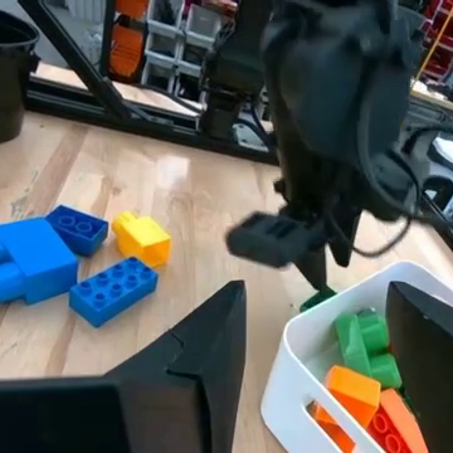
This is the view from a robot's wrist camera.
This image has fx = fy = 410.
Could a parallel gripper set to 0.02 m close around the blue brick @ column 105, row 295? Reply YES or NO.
NO.
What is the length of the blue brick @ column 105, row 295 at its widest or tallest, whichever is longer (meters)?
About 0.062 m.
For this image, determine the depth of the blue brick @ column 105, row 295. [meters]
About 0.313 m.
